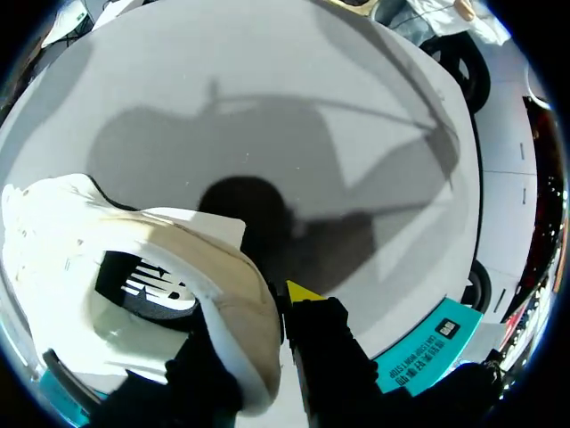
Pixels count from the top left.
Tell me how far into the scene the spot at pixel (324, 139) sits, measured from the camera. No need to be exact.
16 centimetres

What's the distance from my viewpoint to the spot at pixel (429, 283)? No need to be exact.
26 centimetres

How far apart, point to point, are the spot at pixel (321, 105) and the spot at pixel (324, 139)? No need to be exact.
3 centimetres

Along the viewing direction, how far away is the spot at pixel (292, 137)? No need to be exact.
15 centimetres

Depth to the spot at pixel (321, 105), please. No need to be exact.
15 centimetres

Not the pixel distance, the real one: how far is the spot at pixel (292, 137) from the spot at pixel (395, 255)? No need to be exact.
19 centimetres

Estimate the camera's range to the spot at pixel (290, 69). No need to be exact.
14 centimetres

